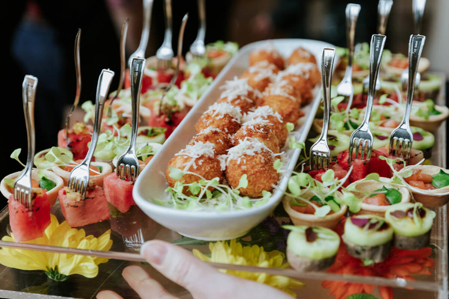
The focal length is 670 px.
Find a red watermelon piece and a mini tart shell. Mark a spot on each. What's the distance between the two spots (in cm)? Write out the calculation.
Red watermelon piece: pixel (28, 218), depth ≈ 47.0 cm
Mini tart shell: pixel (371, 189), depth ≈ 49.4 cm
Gap in the image plane ≈ 24.5 cm
Depth gap = 49.4 - 47.0 = 2.4 cm
Total distance = √(gap in the image plane² + depth gap²) = √(24.5² + 2.4²) = 24.6 cm
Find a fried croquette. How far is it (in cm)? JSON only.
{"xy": [251, 167], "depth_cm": 48.5}
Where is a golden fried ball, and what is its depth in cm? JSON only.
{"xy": [196, 167], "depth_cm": 48.5}
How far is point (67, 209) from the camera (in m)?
0.485
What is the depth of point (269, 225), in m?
0.478
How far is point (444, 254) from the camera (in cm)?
44.9
